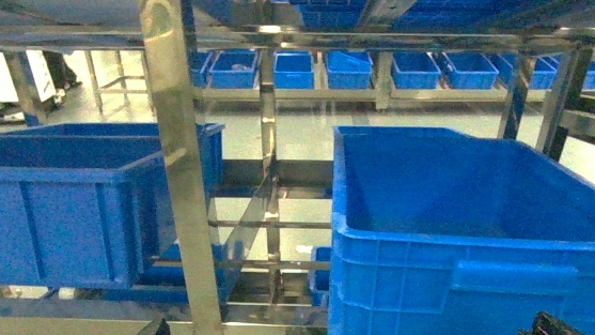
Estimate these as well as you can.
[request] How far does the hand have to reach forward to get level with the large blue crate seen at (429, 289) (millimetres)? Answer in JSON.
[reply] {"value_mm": 241}
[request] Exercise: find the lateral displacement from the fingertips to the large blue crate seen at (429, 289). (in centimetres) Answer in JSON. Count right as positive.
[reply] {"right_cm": 10.2}
